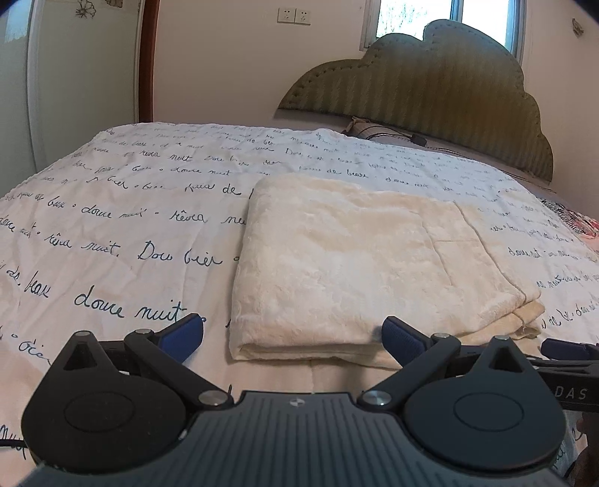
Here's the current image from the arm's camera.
Between the bedspread at column 112, row 232 and point column 182, row 290, the distance is 11.9 centimeters.
Between the folded pants at column 359, row 262 and point column 349, row 123, the distance is 136.1 centimeters.
Between point column 334, row 333 and point column 281, row 389, the distance is 4.5 centimeters.
Between point column 327, row 99 and point column 501, row 110, the distance is 112.9 centimeters.
Point column 334, row 333 is at a depth of 14.4 centimeters.
